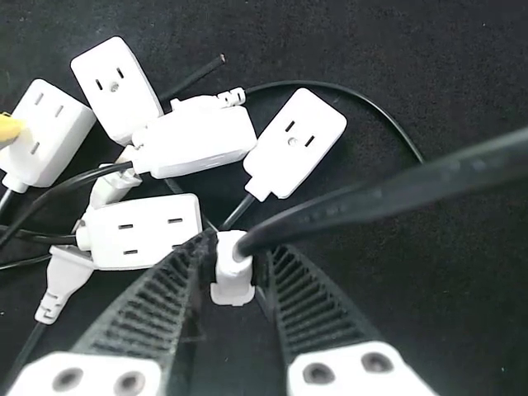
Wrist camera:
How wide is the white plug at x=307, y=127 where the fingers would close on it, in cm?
3.0
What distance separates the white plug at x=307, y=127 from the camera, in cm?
17.8
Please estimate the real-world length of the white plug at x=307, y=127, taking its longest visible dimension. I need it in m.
0.056
